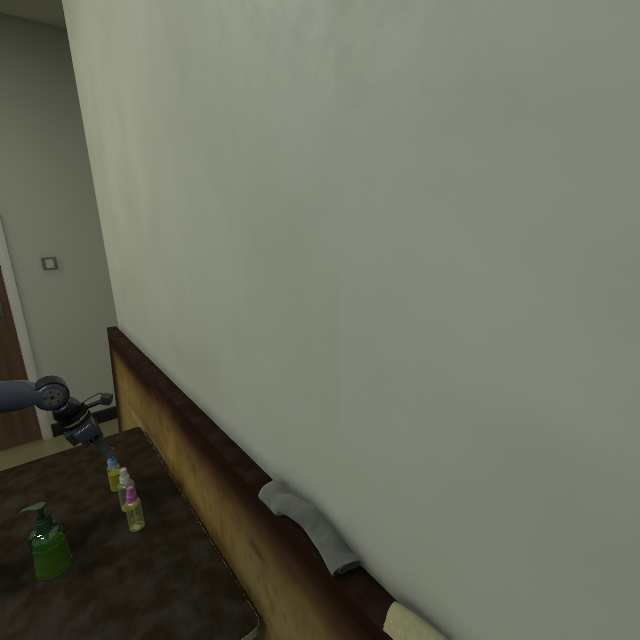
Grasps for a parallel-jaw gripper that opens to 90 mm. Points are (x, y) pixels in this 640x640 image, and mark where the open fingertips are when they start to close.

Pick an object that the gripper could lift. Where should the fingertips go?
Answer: [[32, 527], [56, 512]]

